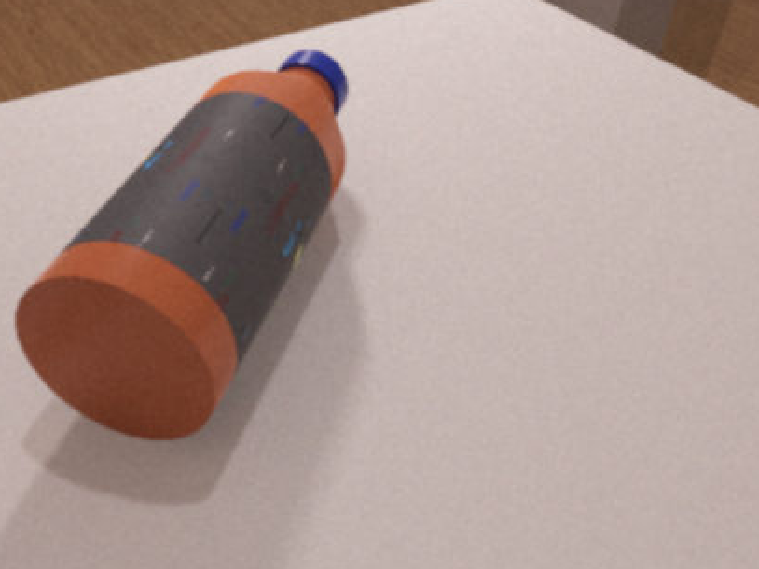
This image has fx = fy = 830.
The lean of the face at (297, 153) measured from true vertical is 41 deg.
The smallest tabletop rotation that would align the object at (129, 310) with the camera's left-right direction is 75 deg.
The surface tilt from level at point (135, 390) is 90 deg.
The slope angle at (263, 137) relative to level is 26 deg.
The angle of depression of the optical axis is 40 deg.
